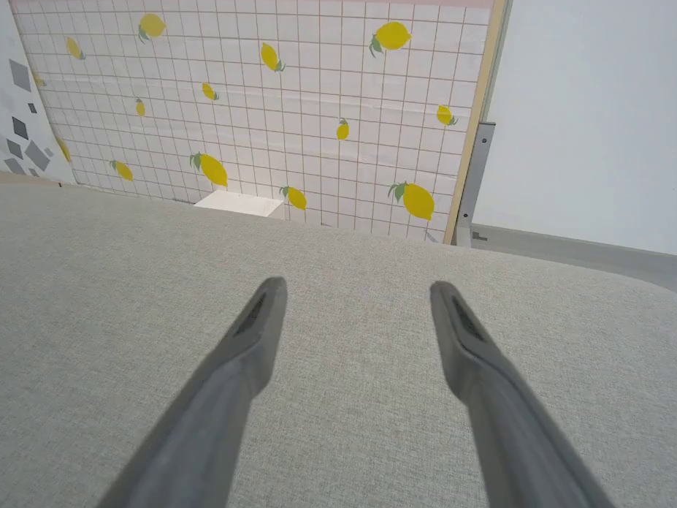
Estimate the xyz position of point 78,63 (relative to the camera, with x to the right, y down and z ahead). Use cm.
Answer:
(-70.5, -51.6, 96.9)

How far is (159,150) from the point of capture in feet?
3.432

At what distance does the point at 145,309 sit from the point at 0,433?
0.121 meters

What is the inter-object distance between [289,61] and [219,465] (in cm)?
89.0

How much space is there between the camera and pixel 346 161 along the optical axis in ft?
2.942

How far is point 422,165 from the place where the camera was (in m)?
0.846

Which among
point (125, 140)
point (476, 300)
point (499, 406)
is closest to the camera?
point (499, 406)

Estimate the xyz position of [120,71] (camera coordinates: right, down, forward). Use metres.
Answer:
(-0.575, -0.481, 0.948)

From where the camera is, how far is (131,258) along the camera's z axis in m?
0.377

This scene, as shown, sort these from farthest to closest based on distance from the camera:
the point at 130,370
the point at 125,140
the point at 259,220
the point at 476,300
the point at 125,140 > the point at 259,220 > the point at 476,300 > the point at 130,370

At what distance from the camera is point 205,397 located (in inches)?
2.79

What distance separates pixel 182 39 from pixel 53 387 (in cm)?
87.5

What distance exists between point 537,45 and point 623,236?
1.851 ft

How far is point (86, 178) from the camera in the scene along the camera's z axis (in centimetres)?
119.1

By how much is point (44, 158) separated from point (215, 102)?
724mm

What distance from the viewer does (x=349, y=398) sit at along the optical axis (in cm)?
24.6

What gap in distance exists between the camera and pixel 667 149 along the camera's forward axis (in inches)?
32.56

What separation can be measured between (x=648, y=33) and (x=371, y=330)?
0.937 meters

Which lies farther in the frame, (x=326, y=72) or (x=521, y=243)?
(x=521, y=243)

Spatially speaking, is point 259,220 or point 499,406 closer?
point 499,406

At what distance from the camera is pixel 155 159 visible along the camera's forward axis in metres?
1.067

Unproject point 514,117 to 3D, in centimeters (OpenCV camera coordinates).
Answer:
(44.5, -34.4, 89.5)

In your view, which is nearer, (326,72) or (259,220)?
(259,220)
